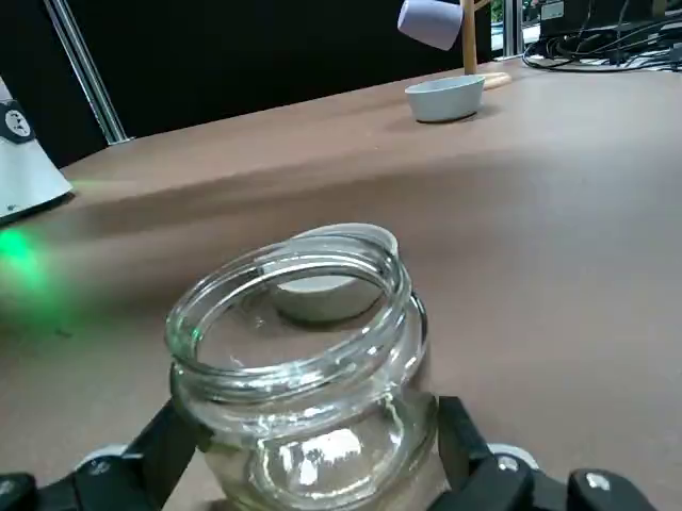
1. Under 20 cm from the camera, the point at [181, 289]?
No
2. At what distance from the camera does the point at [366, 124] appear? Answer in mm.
702 mm.
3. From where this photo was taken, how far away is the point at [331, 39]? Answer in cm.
Roughly 109.2 cm.
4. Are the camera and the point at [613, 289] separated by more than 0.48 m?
No
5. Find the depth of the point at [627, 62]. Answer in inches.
I'd estimate 28.3 in.
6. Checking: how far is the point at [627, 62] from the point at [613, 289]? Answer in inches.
Somewhere around 28.6 in.
